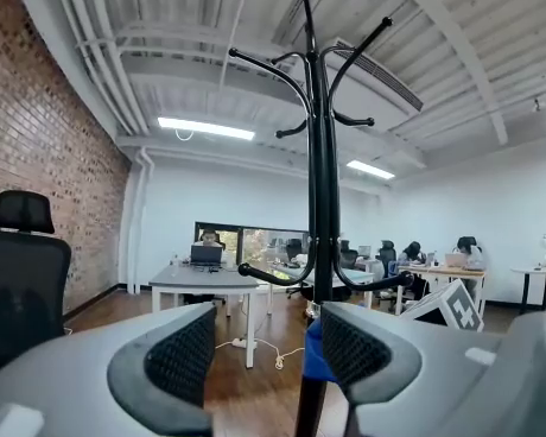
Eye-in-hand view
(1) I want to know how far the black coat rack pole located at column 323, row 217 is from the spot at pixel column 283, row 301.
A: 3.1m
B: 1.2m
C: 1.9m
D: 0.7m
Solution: A
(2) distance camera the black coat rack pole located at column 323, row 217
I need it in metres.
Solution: 0.3m
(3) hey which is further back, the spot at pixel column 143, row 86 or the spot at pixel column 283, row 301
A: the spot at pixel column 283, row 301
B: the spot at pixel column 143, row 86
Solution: A
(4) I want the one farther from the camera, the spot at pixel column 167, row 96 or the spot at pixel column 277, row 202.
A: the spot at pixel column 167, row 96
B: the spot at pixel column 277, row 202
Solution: B
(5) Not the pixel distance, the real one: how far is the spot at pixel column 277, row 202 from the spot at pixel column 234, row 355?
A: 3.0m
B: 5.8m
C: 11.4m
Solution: A
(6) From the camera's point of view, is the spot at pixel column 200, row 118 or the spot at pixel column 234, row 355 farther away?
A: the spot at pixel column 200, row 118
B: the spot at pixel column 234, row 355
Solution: A
